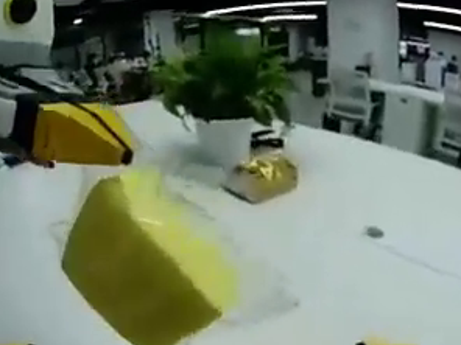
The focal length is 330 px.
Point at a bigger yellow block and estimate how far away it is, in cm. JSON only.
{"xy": [153, 275], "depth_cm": 14.5}
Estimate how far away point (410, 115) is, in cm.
247.5
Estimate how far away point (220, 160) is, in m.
0.843
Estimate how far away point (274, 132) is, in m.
1.081
